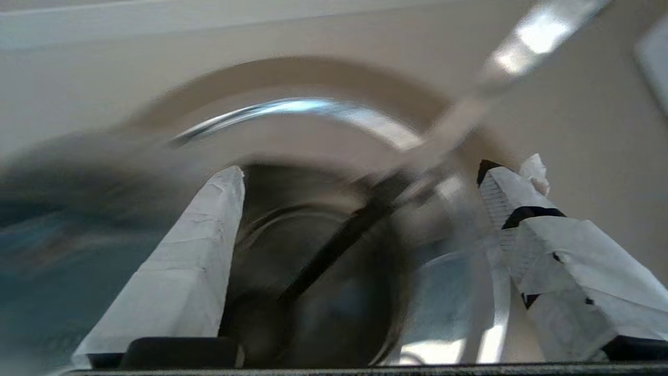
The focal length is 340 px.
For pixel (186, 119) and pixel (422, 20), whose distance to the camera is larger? pixel (422, 20)
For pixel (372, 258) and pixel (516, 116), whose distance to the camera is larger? pixel (516, 116)
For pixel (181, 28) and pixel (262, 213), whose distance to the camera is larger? pixel (181, 28)
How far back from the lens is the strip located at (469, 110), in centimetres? 24.3
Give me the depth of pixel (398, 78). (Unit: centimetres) 24.4
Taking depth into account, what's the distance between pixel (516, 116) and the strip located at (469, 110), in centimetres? 3.5
